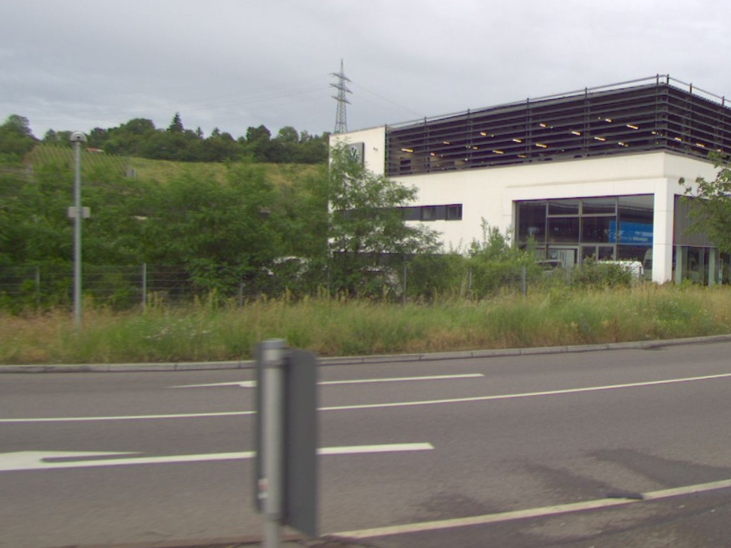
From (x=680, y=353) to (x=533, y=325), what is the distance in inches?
117

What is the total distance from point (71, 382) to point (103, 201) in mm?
10695

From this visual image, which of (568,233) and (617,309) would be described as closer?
(617,309)

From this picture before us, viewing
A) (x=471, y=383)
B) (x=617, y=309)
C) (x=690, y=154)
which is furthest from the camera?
(x=690, y=154)

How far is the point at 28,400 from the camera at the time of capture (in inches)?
364

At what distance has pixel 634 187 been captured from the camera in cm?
4183

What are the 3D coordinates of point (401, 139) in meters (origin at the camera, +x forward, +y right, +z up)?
(63.18, 3.37, 11.66)

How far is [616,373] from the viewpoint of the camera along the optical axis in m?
10.6

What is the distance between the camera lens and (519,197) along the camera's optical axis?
49.3 metres

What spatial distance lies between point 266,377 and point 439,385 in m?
2.83

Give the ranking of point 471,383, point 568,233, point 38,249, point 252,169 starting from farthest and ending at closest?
point 568,233, point 252,169, point 38,249, point 471,383

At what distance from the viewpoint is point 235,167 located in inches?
797

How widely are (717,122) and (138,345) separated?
43.8m

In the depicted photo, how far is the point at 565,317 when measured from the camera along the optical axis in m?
15.0

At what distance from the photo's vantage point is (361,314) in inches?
557

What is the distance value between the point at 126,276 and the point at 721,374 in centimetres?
1724

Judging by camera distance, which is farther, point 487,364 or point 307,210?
point 307,210

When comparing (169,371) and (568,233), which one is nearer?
(169,371)

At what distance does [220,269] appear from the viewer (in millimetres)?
19693

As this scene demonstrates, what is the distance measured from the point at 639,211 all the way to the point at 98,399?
212 ft

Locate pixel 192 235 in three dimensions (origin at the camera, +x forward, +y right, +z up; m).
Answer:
(19.78, -4.60, 1.00)

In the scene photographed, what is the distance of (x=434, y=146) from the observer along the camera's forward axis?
215 ft

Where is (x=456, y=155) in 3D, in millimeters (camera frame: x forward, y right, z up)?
(66857, 8792, 10919)
